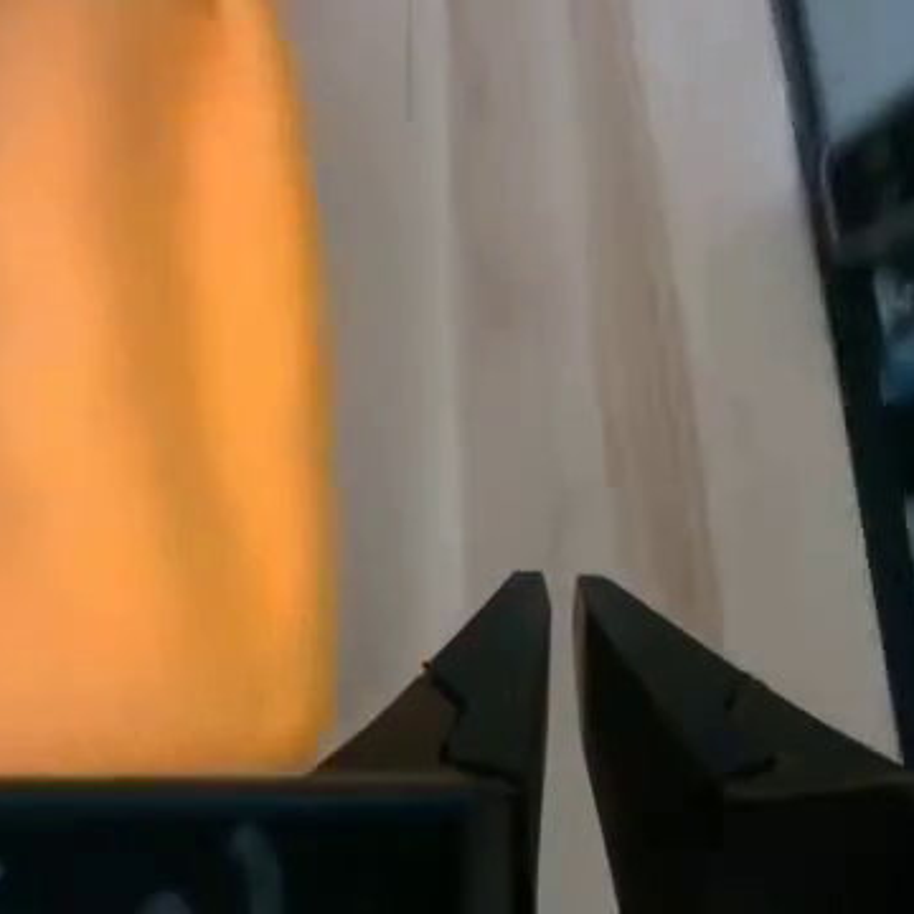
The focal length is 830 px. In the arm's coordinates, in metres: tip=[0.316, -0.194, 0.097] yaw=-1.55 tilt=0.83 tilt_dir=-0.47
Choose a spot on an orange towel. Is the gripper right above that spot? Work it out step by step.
Orange towel: at (3, 549)
Going straight down, the gripper lands at: (352, 677)
Offset right in the picture ≈ -0.072 m
Offset up in the picture ≈ 0.019 m
Picture right, in the arm's axes = (cos(yaw), sin(yaw)) = (cos(-1.55), sin(-1.55)) = (0.021, -1.000)
Picture up, in the arm's axes = (-sin(yaw), cos(yaw)) = (1.000, 0.021)
Move = offset right * picture right + offset up * picture up = -0.072 * (0.021, -1.000) + 0.019 * (1.000, 0.021) = (0.017, 0.072) m
Goal = tip + move = (0.316, -0.194) + (0.017, 0.072) = (0.333, -0.122) m
Distance to move = sqrt(0.017^2 + 0.072^2) = 0.074 m
Lined up (within 0.02 m)? 0.074 >= 0.02, so no
